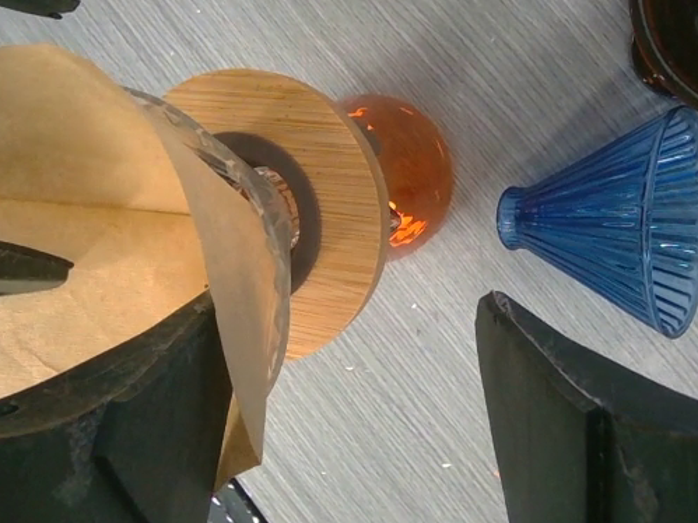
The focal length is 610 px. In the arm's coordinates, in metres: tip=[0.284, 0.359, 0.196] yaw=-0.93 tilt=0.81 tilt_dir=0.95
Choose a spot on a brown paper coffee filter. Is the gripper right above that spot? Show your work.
Brown paper coffee filter: pixel (24, 158)
Going straight down, the gripper lands at: (465, 226)
Gap right in the image ≈ -0.084 m
Gap up in the image ≈ 0.035 m
Image right, in the arm's axes = (cos(yaw), sin(yaw)) = (cos(-0.93), sin(-0.93)) = (0.598, -0.802)
Image up, in the arm's axes = (-sin(yaw), cos(yaw)) = (0.802, 0.598)
Move = gap right × image right + gap up × image up = -0.084 × (0.598, -0.802) + 0.035 × (0.802, 0.598) = (-0.022, 0.088) m
Goal = tip + move = (0.284, 0.359) + (-0.022, 0.088) = (0.262, 0.447) m
Distance to move = √((-0.022)² + 0.088²) = 0.091 m
Lined up (within 0.02 m)? 0.091 ≥ 0.02, so no
